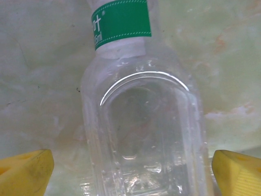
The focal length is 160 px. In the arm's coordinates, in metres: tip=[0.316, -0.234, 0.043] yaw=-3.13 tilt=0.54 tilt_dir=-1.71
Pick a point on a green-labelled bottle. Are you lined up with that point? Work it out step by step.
Green-labelled bottle: at (142, 135)
Where the gripper would land: (129, 137)
Offset right in the picture ≈ 0.011 m
Offset up in the picture ≈ 0.002 m
Picture right, in the arm's axes = (cos(yaw), sin(yaw)) = (cos(-3.13), sin(-3.13)) = (-1.000, -0.012)
Picture up, in the arm's axes = (-sin(yaw), cos(yaw)) = (0.012, -1.000)
Move = offset right · picture right + offset up · picture up = 0.011 · (-1.000, -0.012) + 0.002 · (0.012, -1.000) = (-0.011, -0.002) m
New position = tip + move = (0.316, -0.234) + (-0.011, -0.002) = (0.305, -0.236) m
Distance to move = √((-0.011)² + (-0.002)²) = 0.011 m
Lined up (within 0.02 m)? 0.011 < 0.02, so yes
